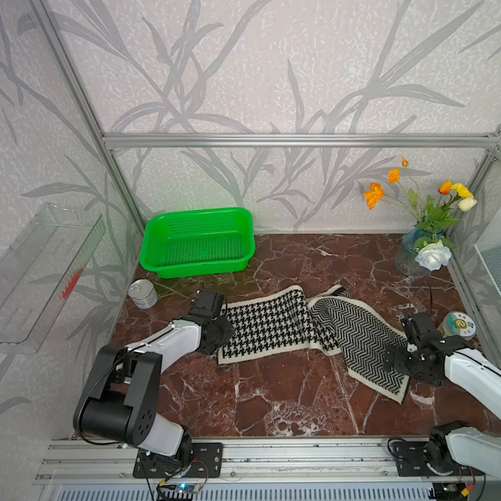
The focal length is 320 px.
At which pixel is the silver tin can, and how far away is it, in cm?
(143, 294), 98.7 cm
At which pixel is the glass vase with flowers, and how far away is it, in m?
(425, 245), 0.838 m
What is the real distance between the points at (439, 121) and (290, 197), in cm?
51.9
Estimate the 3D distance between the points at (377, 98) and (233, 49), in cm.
41.0
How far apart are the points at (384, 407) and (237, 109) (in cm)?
91.4
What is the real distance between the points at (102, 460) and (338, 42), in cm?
116.5
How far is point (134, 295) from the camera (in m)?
0.993
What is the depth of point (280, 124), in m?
0.949
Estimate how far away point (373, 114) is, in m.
0.931
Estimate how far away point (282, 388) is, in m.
0.865
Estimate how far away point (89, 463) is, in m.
0.768
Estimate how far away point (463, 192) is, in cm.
91.8
